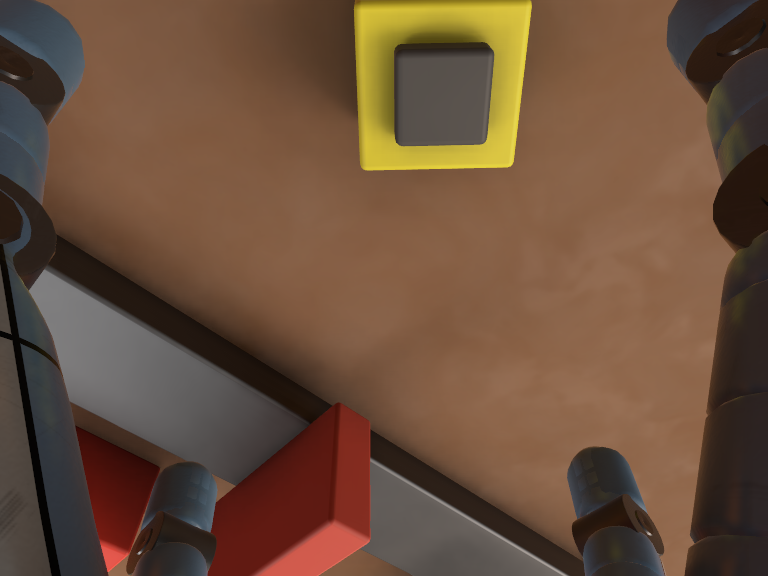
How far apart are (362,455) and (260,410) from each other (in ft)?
0.167

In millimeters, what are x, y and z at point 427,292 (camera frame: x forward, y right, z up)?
(247, 19, -2)

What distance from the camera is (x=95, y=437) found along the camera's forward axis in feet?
0.948

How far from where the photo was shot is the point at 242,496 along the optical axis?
27.0 centimetres

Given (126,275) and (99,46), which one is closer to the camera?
(99,46)

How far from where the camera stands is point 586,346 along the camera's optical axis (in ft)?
0.871

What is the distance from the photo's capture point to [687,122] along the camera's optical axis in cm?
20.8

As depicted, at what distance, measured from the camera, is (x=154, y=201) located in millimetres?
221

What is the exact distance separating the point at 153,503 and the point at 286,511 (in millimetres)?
83

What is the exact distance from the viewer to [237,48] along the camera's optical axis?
191mm

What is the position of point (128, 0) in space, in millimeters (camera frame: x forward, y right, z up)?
(182, -81, 91)

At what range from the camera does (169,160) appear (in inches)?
8.33

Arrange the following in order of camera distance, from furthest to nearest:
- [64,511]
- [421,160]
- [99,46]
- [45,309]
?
[45,309] > [99,46] > [421,160] > [64,511]

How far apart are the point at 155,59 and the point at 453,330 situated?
0.158 metres

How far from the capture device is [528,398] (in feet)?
0.930

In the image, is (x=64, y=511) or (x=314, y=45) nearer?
(x=64, y=511)

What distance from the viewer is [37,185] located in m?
0.075

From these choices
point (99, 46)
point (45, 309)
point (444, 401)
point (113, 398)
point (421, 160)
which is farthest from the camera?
point (444, 401)

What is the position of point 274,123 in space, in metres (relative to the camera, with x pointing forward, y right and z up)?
(0.205, -0.039, 0.058)

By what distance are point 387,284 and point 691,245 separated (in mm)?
126

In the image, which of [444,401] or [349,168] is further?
[444,401]

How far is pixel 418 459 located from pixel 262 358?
0.102 metres

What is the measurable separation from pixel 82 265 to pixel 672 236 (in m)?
0.235
